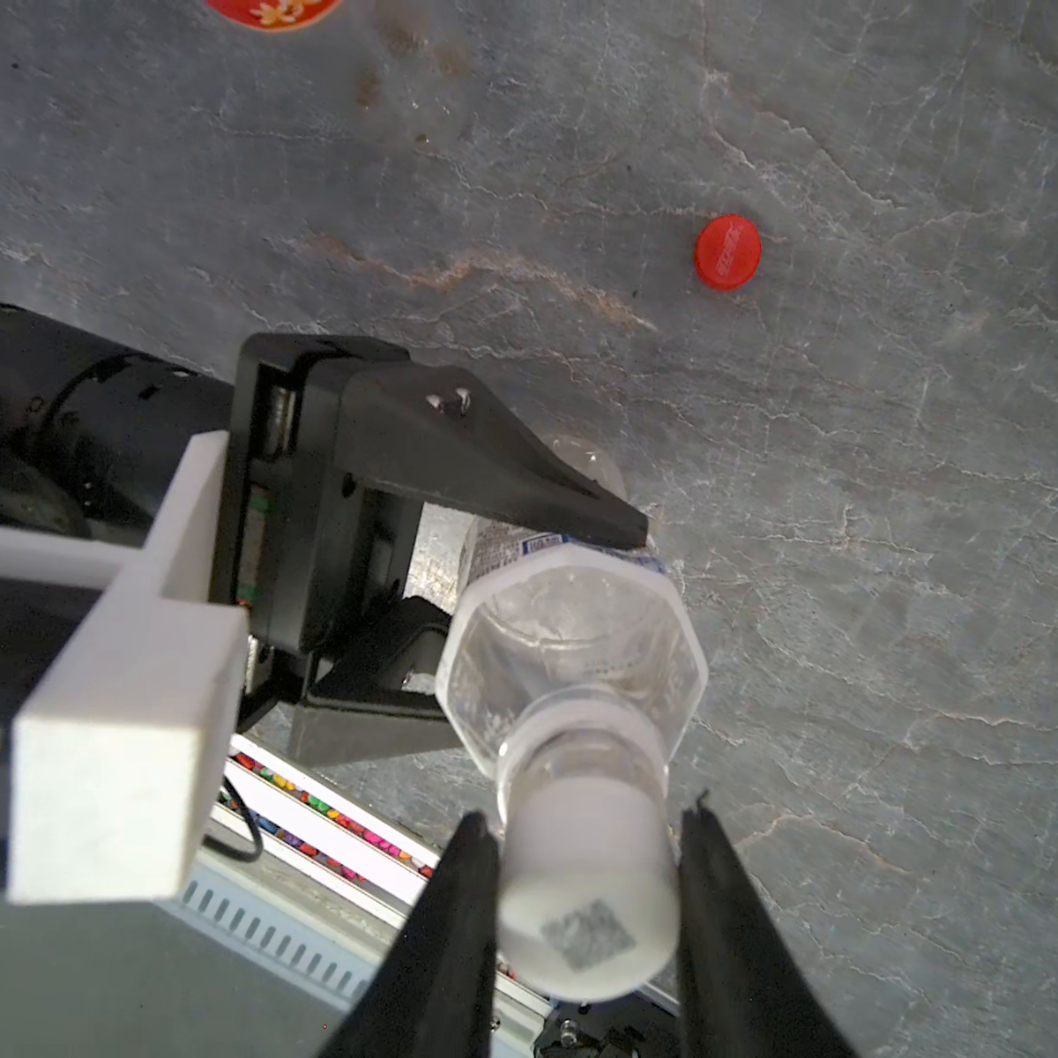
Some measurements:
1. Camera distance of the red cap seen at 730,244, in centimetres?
Its depth is about 26.5 centimetres.
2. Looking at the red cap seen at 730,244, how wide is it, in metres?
Approximately 0.029 metres.
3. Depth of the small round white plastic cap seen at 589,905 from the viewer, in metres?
The depth is 0.084 metres.
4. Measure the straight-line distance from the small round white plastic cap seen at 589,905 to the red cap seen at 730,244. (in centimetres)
About 25.2 centimetres apart.
